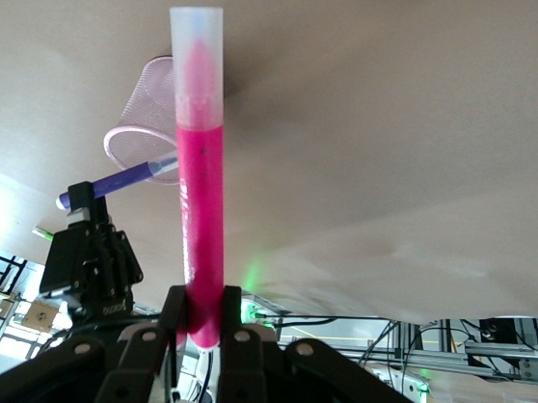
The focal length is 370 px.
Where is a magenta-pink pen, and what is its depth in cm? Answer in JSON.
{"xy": [196, 26], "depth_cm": 10.3}
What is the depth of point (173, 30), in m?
0.107
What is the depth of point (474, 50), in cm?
28.9
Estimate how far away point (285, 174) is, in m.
0.494
